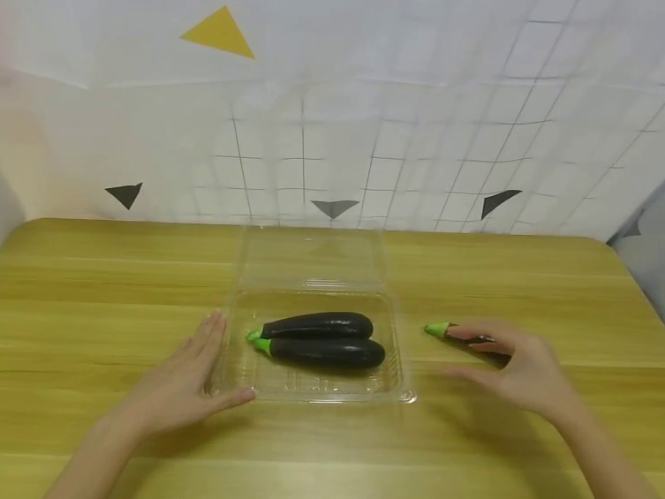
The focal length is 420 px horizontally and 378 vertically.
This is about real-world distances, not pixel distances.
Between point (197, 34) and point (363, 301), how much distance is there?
39.4 centimetres

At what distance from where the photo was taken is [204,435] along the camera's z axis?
453 mm

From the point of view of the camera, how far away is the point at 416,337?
22.63 inches

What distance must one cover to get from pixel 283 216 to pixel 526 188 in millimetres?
389

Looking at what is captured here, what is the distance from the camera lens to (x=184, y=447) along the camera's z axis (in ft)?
1.449

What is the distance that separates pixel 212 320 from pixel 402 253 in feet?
1.124

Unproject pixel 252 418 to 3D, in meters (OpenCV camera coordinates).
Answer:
(-0.094, 0.219, 0.473)

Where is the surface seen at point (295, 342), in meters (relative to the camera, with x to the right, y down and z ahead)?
(-0.049, 0.133, 0.535)

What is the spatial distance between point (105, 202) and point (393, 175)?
448 mm

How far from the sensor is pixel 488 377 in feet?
1.351

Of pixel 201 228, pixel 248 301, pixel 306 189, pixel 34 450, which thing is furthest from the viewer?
pixel 201 228

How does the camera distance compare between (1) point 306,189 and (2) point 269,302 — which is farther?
(1) point 306,189

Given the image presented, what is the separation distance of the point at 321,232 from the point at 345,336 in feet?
0.771

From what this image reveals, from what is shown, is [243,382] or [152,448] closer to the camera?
[152,448]

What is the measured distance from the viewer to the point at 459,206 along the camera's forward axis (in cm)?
69.9

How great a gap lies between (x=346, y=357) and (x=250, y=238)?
0.279 meters

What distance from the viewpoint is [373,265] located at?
2.198ft

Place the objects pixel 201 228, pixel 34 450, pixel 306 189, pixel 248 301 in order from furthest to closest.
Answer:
pixel 201 228 → pixel 306 189 → pixel 248 301 → pixel 34 450

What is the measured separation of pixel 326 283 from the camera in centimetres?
62.7

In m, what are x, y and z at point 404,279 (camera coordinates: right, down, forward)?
(0.112, 0.053, 0.662)

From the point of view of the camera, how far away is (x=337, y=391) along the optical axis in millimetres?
506

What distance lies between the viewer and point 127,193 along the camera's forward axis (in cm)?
63.5
